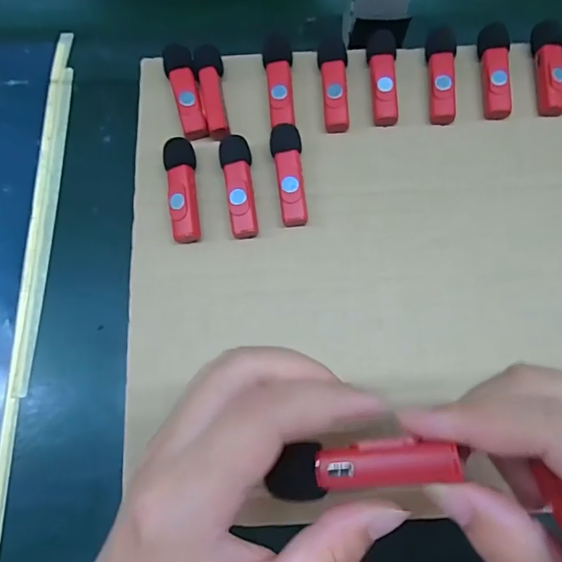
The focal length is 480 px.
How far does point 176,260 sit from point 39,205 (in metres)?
0.132

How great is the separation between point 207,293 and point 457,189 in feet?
0.566

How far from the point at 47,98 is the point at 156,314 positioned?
0.213 meters

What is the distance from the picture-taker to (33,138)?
0.361 metres

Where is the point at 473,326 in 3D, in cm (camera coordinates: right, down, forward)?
(11.1, 2.6, 27.5)

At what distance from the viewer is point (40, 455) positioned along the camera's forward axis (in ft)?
1.001

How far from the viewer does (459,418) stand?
0.144 meters

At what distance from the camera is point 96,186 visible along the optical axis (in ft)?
1.156

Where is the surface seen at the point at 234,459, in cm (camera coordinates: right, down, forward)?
(-1.4, 5.2, 13.9)

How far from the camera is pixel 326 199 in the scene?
0.302 m

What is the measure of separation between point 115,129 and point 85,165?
0.036 m

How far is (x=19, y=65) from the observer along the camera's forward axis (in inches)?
14.94

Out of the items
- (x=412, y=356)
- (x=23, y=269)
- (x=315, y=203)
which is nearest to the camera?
(x=412, y=356)

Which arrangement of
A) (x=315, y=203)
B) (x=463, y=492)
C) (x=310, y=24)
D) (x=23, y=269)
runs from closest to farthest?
(x=463, y=492) → (x=315, y=203) → (x=23, y=269) → (x=310, y=24)

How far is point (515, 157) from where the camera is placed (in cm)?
31.5

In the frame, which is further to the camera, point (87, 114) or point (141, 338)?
point (87, 114)

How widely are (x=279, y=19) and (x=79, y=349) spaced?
30.3 centimetres

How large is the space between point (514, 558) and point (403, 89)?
0.916ft

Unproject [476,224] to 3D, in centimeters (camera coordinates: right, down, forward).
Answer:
(12.3, -3.6, 30.1)

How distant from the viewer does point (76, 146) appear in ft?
1.187

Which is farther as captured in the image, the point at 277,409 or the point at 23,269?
the point at 23,269

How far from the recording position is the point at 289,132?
0.302 m

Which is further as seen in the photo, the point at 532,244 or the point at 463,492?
the point at 532,244
